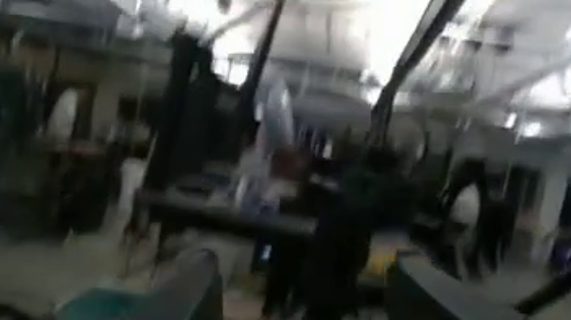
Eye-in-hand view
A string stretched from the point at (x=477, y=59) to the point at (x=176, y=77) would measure 3.36 metres.
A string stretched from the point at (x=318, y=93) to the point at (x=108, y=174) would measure 1.91 metres.
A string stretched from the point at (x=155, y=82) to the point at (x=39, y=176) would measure 1.27 metres.
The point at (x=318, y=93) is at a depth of 4.16 metres.
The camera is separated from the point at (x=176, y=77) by 1.28 metres.
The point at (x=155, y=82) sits 4.52 metres from the camera.
